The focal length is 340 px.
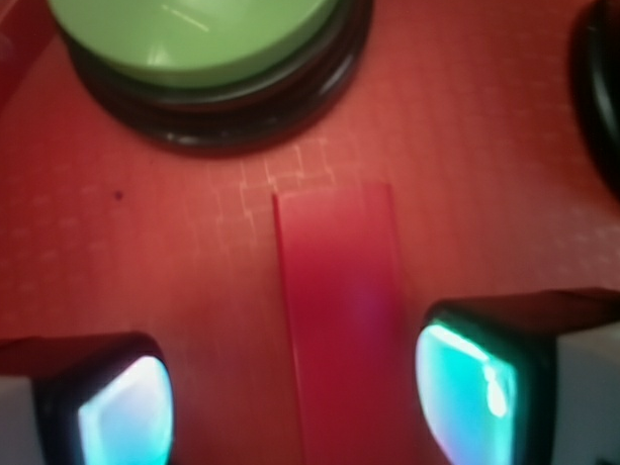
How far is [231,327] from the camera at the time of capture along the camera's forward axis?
0.10 m

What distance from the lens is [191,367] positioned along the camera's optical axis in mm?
104

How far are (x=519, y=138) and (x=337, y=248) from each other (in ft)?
0.24

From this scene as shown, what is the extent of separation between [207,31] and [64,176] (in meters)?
0.07

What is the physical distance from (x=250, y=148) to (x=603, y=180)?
0.12 meters

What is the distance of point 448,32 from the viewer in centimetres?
11.2

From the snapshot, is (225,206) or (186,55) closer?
(186,55)

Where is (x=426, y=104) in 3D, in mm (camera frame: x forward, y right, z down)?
(111, 39, -43)

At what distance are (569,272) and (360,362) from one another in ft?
0.26

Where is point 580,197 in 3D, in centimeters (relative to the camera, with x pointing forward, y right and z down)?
(11.3, 9.5, -1.2)

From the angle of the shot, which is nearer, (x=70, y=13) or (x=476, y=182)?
(x=70, y=13)

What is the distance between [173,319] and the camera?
104 millimetres

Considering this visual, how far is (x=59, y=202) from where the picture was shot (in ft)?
0.34

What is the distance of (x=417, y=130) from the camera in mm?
110

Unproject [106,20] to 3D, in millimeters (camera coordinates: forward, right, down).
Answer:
(73, -48, -51)

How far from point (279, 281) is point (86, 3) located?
90 mm

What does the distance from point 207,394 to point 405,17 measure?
0.14m

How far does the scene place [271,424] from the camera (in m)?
0.10

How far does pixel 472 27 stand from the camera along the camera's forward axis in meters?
0.11

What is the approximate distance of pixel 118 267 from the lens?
0.339ft

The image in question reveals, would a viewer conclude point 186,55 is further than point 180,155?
No
